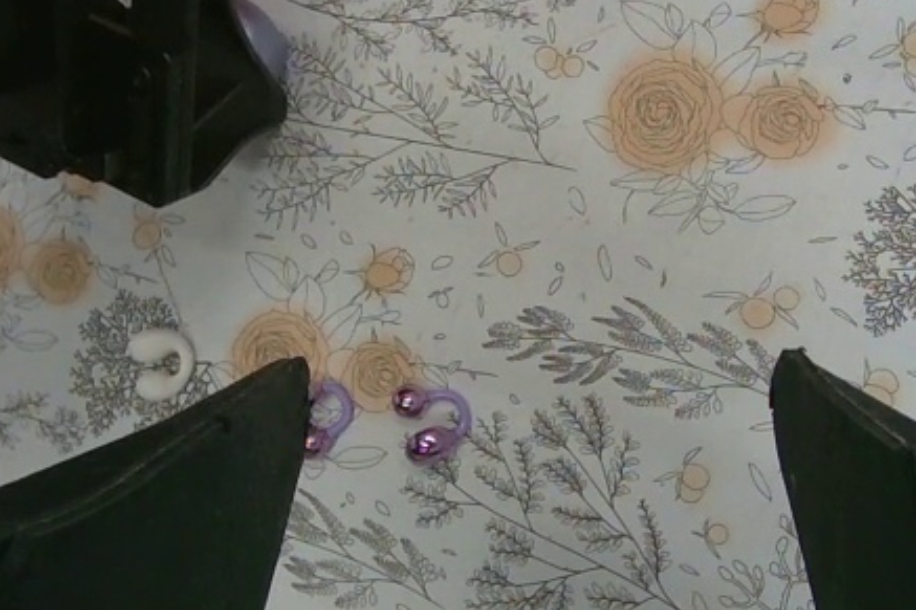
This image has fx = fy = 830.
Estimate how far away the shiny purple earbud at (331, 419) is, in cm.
30.1
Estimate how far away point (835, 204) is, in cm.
28.1
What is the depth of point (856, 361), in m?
0.28
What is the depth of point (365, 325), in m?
0.31
